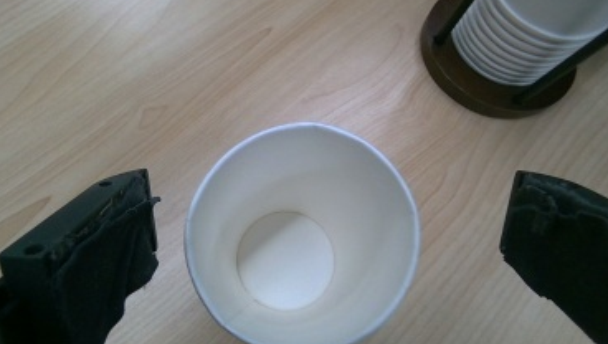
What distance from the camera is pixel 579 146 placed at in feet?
0.805

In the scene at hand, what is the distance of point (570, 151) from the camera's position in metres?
0.243

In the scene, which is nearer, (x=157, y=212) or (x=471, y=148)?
(x=157, y=212)

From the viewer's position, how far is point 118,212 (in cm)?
7.4

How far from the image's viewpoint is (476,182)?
8.96 inches

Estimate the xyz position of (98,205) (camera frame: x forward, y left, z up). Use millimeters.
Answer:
(70, 41, -7)

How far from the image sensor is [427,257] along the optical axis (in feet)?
0.681

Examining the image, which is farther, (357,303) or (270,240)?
(270,240)

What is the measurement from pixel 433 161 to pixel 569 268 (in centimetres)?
16.2

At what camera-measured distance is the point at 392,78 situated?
24.8cm

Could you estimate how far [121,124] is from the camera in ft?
0.706

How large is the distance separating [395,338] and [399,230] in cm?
9.4

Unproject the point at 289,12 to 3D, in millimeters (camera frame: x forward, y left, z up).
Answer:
(259, 10, 115)

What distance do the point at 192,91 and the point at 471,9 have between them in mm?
183

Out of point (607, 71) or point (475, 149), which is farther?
point (607, 71)

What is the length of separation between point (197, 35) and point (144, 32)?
3.6cm

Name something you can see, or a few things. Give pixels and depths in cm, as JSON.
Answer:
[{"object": "cup", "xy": [301, 235], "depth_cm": 20.3}]

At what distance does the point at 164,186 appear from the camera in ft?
0.672
